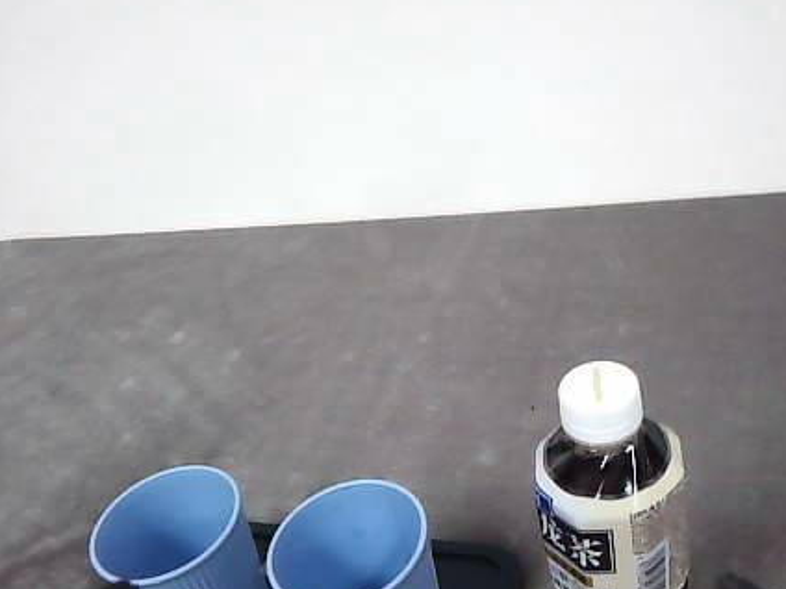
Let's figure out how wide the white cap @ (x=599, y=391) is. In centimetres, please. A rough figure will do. around 3 cm
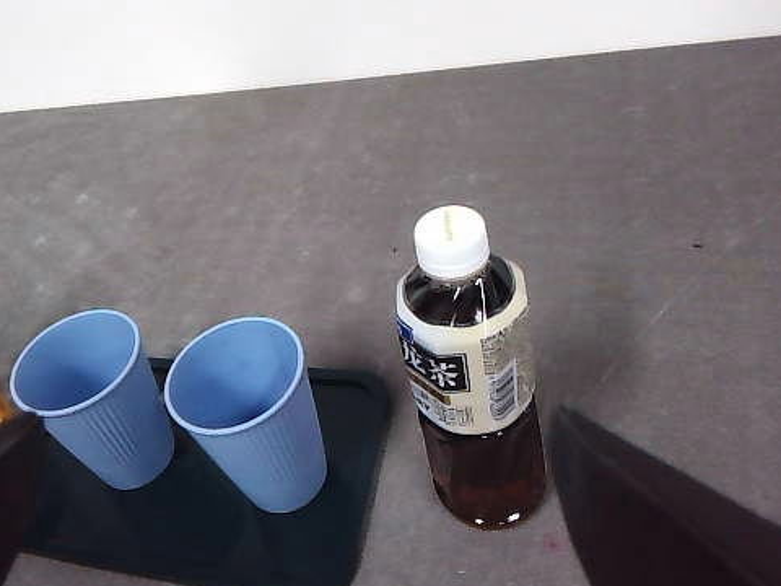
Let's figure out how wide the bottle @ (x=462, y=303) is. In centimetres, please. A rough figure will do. around 6 cm
